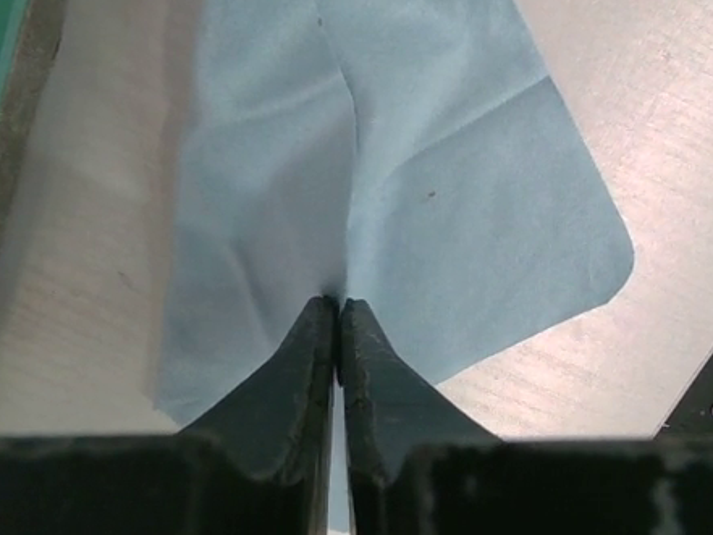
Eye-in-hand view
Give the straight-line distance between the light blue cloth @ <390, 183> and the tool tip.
~0.031 meters

